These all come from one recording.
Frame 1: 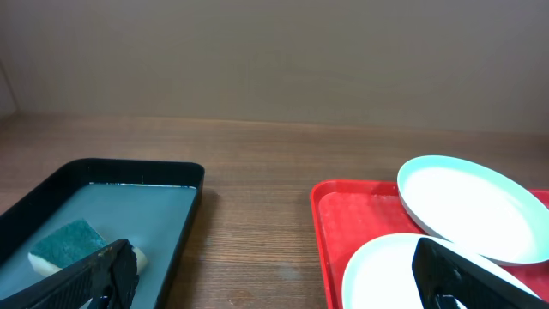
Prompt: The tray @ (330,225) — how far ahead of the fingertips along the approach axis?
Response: Around 7.9 inches

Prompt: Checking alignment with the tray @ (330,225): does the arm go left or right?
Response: Right

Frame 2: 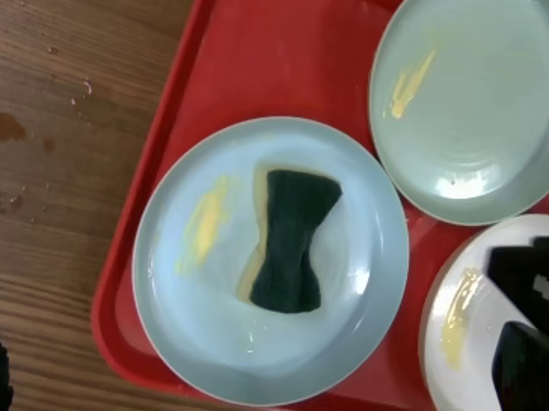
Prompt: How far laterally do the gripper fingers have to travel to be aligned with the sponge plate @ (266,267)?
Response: Right: 0.4 inches

